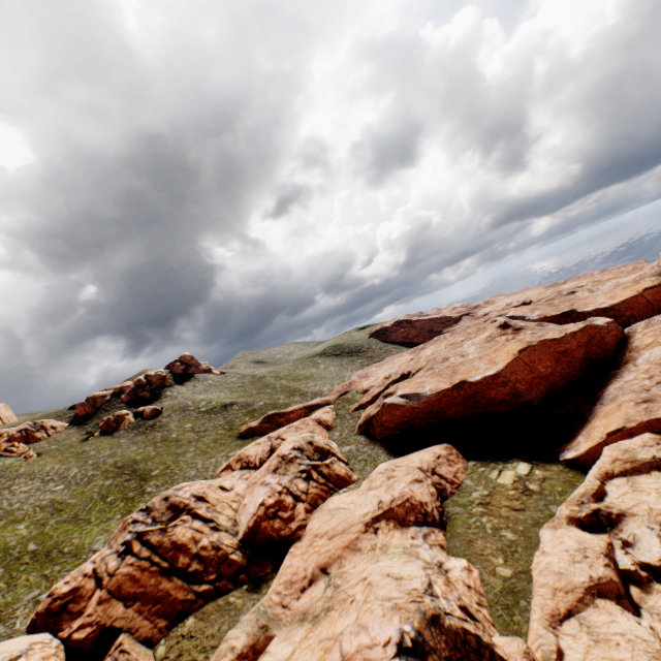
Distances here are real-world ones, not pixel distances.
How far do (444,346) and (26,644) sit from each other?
6969 cm

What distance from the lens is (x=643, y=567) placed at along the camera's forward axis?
23.2 m

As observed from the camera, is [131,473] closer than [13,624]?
No

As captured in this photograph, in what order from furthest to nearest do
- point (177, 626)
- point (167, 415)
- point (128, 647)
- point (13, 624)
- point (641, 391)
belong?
1. point (167, 415)
2. point (641, 391)
3. point (13, 624)
4. point (177, 626)
5. point (128, 647)

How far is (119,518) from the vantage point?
139 feet

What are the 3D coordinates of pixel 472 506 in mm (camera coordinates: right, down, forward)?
(14180, 17583, 33000)

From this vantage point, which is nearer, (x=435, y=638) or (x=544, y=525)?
(x=435, y=638)

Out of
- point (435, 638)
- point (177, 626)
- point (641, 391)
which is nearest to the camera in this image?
point (435, 638)

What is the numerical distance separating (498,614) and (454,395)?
26.1 metres

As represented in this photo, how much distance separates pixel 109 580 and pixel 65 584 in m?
4.05

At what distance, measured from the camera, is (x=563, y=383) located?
46.8 m

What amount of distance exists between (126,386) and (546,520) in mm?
84837

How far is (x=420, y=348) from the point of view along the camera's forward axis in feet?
255

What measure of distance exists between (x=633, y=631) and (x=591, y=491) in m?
10.6

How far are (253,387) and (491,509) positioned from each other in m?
58.5

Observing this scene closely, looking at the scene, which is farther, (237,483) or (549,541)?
(237,483)

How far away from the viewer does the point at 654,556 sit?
22.8 m

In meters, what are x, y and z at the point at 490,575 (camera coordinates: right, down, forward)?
(12.53, 19.26, 25.95)

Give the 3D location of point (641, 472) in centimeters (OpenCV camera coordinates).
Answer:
(2638, 1203, 2800)

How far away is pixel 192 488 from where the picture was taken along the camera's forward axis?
37.8 m

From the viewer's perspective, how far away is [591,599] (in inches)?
847

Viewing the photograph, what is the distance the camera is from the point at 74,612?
1078 inches

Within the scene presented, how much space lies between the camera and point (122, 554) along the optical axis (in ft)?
98.8
